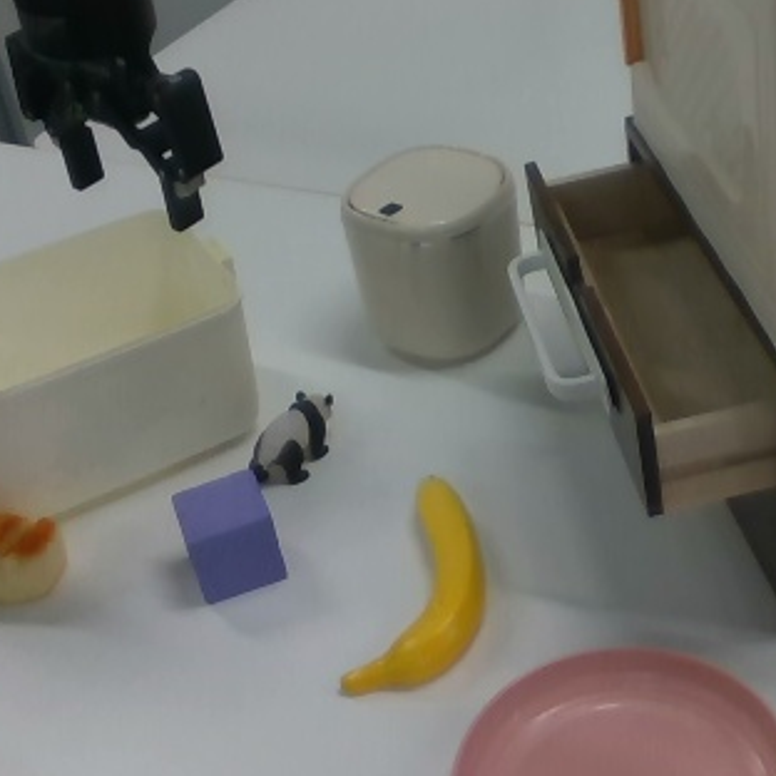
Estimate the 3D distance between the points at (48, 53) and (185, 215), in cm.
12.3
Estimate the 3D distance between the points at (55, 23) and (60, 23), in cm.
0.3
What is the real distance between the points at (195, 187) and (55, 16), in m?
0.129
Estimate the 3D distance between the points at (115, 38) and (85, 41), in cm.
1.6
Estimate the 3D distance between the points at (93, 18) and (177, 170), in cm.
9.7
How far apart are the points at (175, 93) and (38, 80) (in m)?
0.129
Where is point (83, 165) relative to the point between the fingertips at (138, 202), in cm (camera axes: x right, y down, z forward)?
-3.7, -2.4, 1.3
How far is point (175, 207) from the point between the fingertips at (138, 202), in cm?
5.3
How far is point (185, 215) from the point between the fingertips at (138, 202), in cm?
5.5
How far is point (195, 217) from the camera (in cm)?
90.2
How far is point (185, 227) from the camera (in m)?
0.907
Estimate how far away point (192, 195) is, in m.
0.893
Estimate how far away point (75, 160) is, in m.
0.944
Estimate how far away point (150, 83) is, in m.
0.852
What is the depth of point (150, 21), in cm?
85.8
